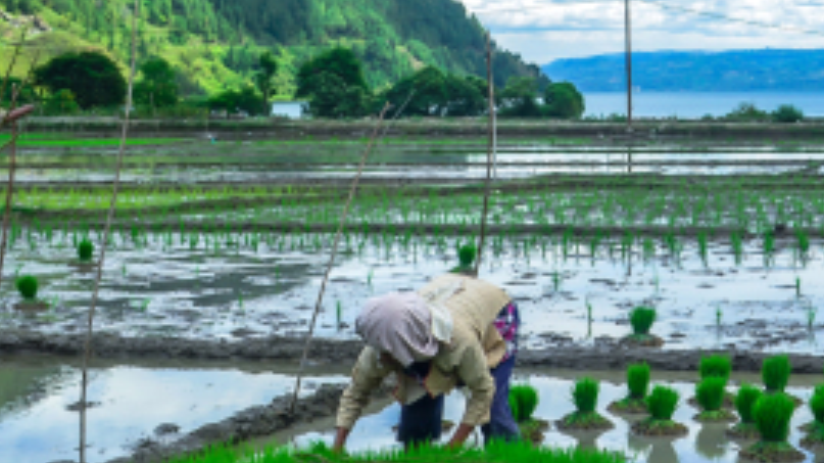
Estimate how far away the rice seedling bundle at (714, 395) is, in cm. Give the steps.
Endpoints: (712, 376), (712, 419)
Real size ≈ 24.4 cm
Size in the image = 419 - 376 = 43 px
Focal length ≈ 1150 px
Distance from the camera = focal length · real size / size in the image = 1150 · 24.4 / 43 = 652.6 cm
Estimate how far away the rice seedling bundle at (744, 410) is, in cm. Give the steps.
Endpoints: (750, 383), (741, 438)
Real size ≈ 29.5 cm
Size in the image = √((750 - 741)² + (438 - 383)²) = 56 px
Distance from the camera = focal length · real size / size in the image = 1150 · 29.5 / 56 = 605.8 cm
